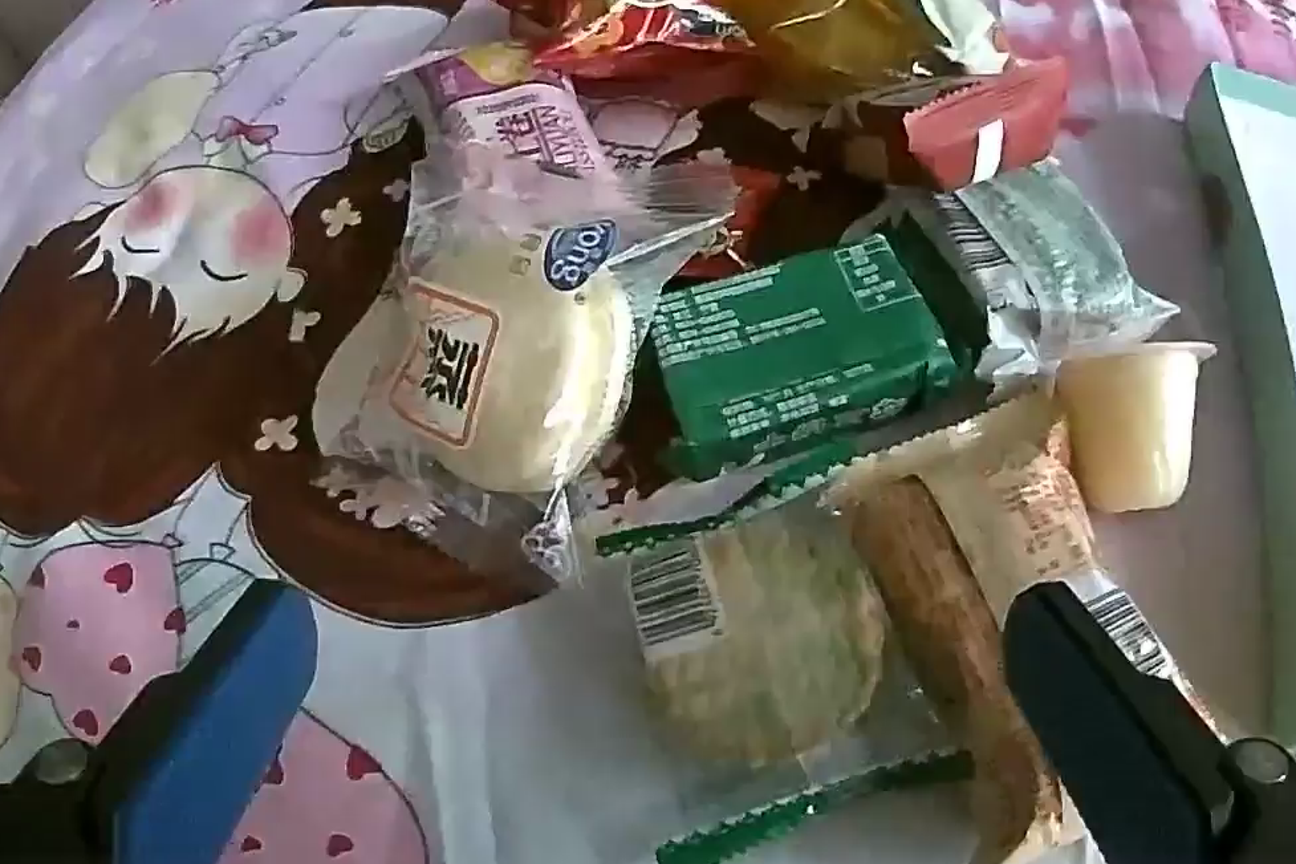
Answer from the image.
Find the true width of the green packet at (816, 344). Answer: Probably around 4.4 cm.
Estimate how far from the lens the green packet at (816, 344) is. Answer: The depth is 18.8 cm.
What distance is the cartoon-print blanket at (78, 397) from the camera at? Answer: I'd say 20.9 cm.
